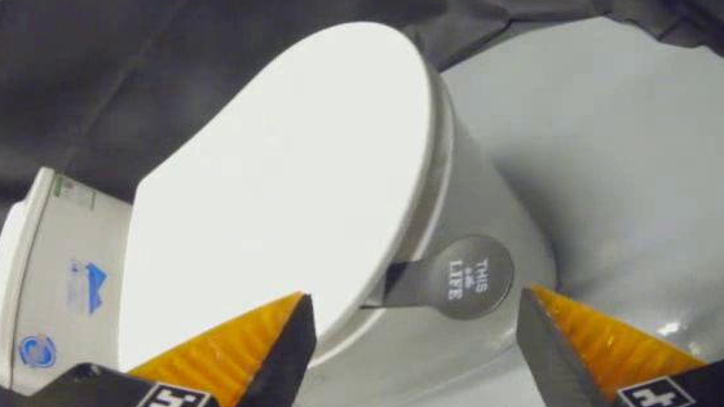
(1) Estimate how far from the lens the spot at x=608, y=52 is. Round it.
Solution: About 57 centimeters.
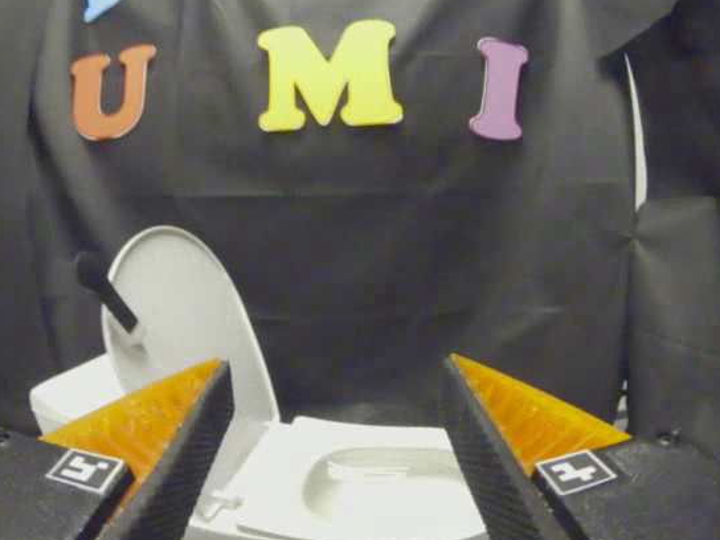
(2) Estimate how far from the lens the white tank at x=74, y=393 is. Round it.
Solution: About 46 centimeters.
